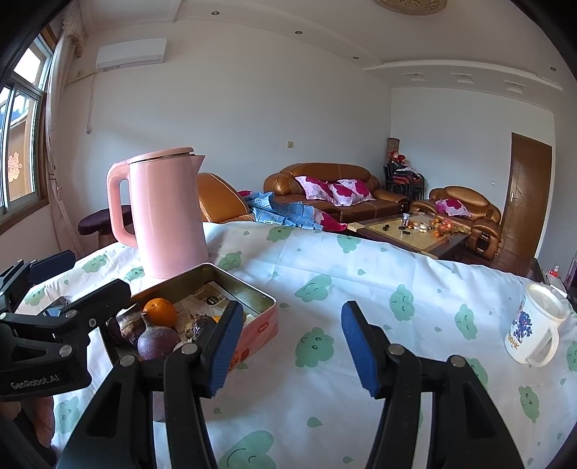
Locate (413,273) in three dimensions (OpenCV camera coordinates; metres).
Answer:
(0.205, 0.042, 0.329)

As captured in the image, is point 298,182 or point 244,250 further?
point 298,182

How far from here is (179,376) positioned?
61 millimetres

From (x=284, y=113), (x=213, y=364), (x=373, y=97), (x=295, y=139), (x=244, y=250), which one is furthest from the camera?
(x=373, y=97)

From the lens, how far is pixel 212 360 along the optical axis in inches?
2.92

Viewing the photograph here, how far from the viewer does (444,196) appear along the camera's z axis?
116.54 inches

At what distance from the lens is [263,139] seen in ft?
8.256

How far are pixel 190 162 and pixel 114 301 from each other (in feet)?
0.936

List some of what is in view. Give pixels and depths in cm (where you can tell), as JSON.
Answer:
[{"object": "white mug", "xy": [534, 330]}, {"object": "box", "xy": [258, 327], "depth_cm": 23.0}]

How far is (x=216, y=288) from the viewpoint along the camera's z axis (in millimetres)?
331

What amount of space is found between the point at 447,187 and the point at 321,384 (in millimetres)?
4056

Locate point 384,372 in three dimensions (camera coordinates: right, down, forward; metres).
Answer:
(0.036, 0.047, 0.070)

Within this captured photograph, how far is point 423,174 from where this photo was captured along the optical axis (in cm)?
350.6

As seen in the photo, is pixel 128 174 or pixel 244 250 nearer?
pixel 128 174

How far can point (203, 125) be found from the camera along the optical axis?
204.6 cm

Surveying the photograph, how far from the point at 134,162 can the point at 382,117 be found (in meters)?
4.630

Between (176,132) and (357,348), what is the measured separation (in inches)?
100.55

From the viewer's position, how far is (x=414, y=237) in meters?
1.508
